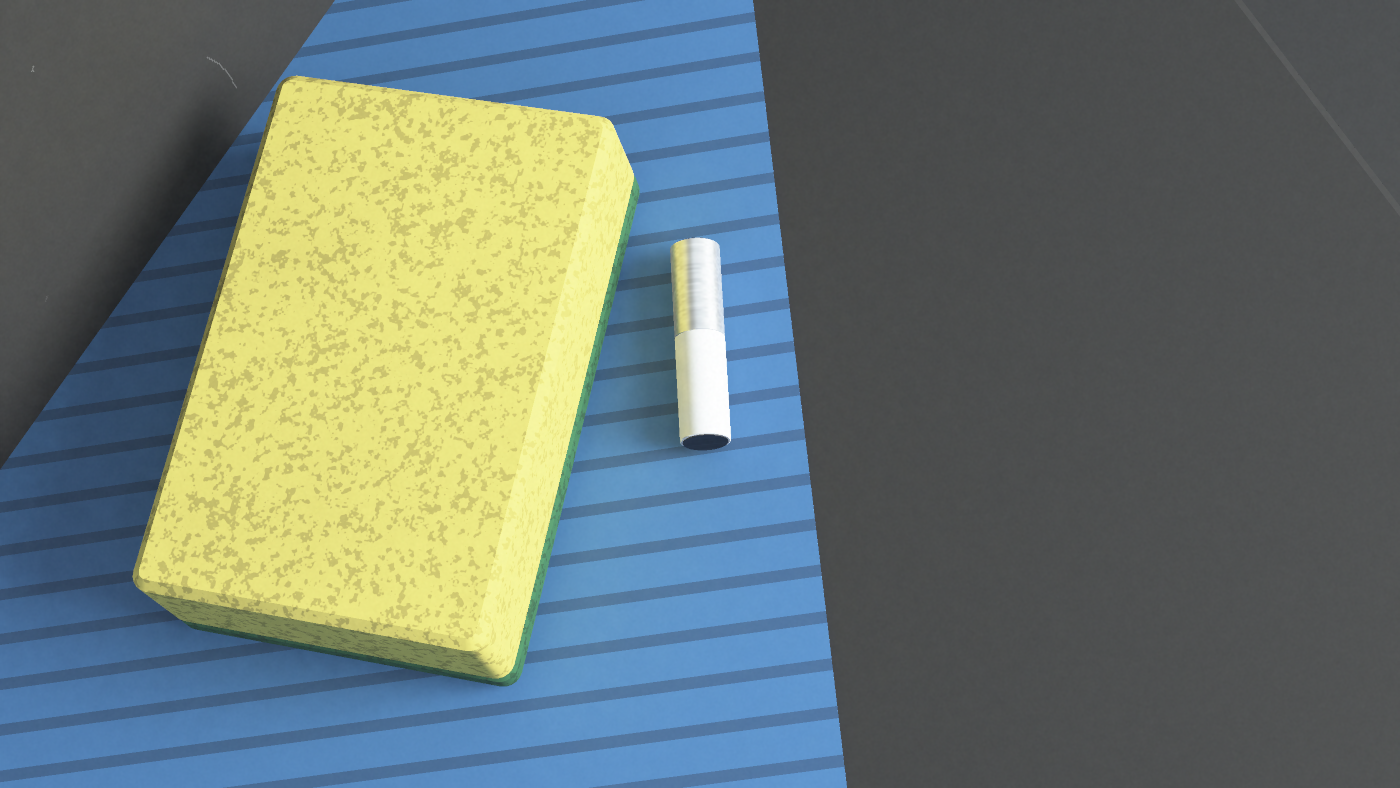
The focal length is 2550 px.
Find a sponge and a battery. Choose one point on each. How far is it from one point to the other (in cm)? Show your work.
Sponge: pixel (393, 379), depth ≈ 50.9 cm
Battery: pixel (700, 344), depth ≈ 52.6 cm
Difference across the image ≈ 6.2 cm
Depth difference = 52.6 − 50.9 = 1.7 cm
Straight-line distance = √(difference across the image² + depth difference²) = √(6.2² + 1.7²) = 6.4 cm
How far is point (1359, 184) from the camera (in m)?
0.527
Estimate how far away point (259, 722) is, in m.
0.524
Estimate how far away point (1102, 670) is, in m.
0.501
